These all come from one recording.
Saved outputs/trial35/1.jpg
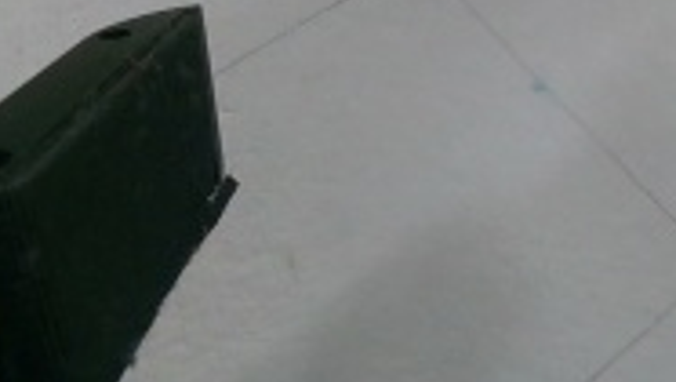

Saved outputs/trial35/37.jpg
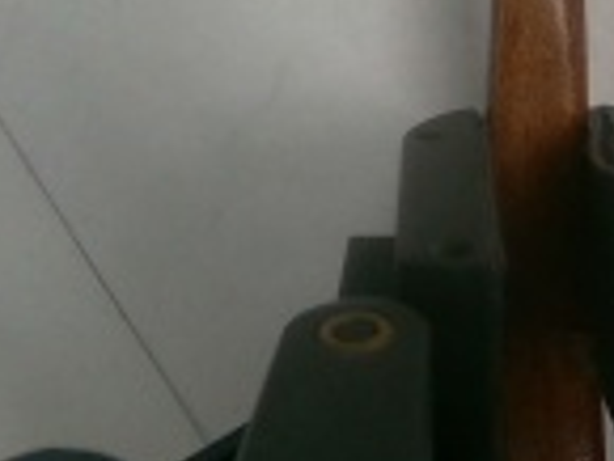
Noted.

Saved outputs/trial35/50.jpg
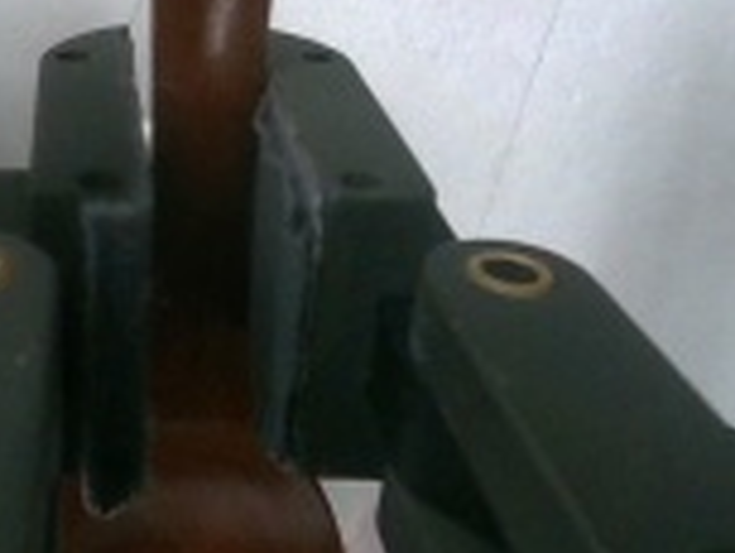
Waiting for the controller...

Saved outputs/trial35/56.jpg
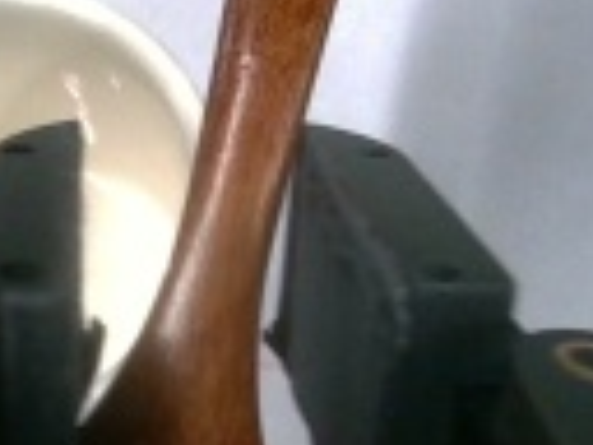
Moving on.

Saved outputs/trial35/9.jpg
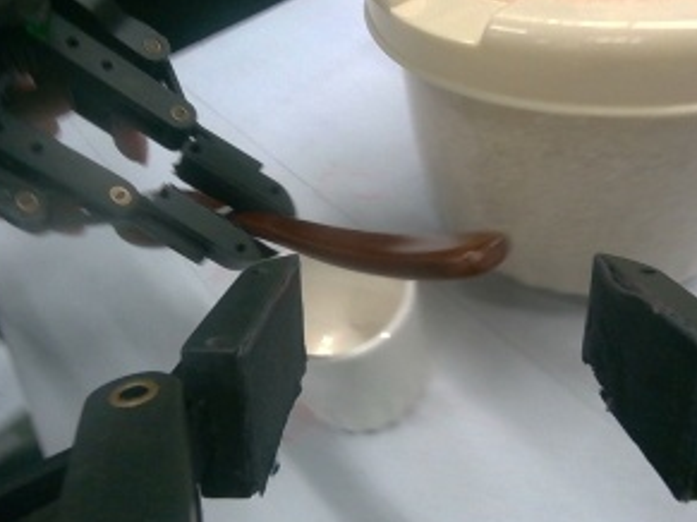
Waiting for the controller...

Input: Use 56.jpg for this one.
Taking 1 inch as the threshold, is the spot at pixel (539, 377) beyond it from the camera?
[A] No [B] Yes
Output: B
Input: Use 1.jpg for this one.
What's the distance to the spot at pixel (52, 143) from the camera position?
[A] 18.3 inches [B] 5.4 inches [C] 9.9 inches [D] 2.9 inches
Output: D
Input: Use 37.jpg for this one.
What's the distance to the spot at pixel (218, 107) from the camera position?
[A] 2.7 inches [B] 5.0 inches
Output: B
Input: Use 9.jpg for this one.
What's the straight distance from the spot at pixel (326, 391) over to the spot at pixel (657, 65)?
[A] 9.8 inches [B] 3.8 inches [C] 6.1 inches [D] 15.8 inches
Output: C
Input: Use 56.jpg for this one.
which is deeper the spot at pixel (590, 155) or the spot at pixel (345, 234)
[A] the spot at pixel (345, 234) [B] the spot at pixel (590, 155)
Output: B
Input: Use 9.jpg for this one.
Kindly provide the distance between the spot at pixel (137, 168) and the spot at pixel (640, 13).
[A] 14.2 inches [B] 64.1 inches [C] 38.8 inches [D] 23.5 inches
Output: A
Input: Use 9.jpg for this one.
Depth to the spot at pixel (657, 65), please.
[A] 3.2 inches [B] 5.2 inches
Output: B
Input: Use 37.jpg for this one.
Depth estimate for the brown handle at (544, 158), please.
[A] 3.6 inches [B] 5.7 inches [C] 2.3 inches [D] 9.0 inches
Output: A
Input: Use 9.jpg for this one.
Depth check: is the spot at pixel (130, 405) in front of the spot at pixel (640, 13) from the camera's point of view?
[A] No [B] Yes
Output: B
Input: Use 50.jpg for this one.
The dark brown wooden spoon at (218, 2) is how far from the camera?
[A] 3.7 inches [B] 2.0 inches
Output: A
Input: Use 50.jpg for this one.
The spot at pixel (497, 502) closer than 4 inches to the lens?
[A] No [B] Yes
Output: B
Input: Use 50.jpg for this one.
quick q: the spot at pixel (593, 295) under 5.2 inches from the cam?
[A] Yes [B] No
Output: A
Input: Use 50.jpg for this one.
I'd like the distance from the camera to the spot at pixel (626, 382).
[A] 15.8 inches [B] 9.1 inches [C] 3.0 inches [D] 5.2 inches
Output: C
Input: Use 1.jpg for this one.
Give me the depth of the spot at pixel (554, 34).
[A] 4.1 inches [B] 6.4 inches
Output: B
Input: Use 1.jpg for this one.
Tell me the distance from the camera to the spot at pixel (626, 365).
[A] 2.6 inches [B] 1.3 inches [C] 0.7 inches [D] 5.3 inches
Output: D
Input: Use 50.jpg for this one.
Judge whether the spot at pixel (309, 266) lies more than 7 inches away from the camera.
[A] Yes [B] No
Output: B
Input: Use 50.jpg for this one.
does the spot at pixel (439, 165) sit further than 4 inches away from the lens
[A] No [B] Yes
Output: B
